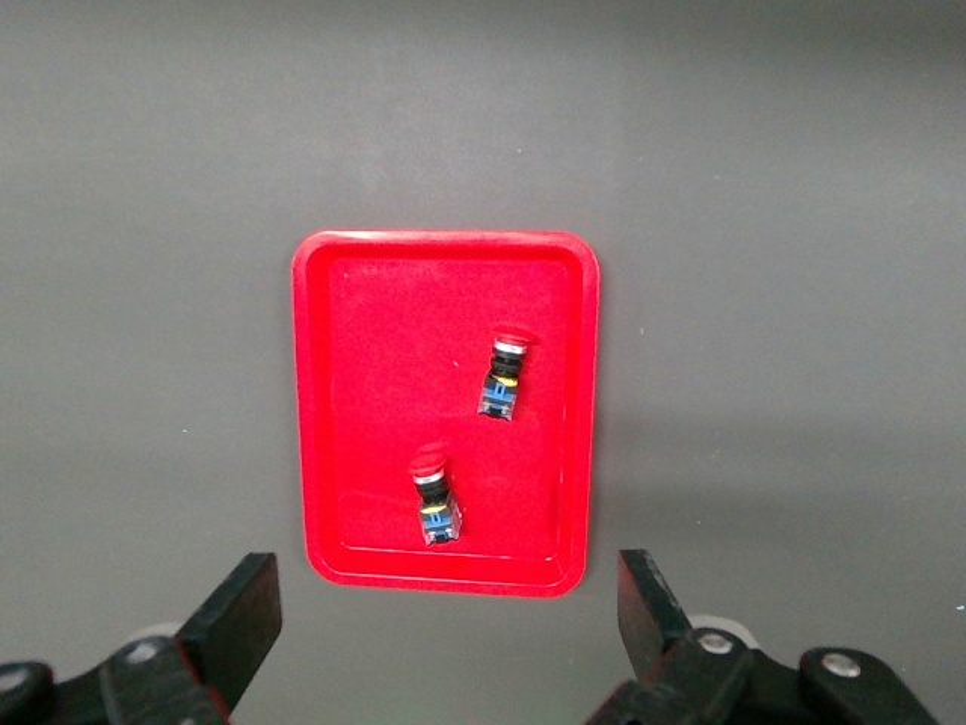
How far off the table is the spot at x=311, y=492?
0.8 in

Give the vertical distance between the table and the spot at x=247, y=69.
0.0 in

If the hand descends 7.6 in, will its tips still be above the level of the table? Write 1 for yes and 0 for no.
1

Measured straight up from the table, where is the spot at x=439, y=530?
1.3 in

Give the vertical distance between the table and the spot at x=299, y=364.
0.9 in

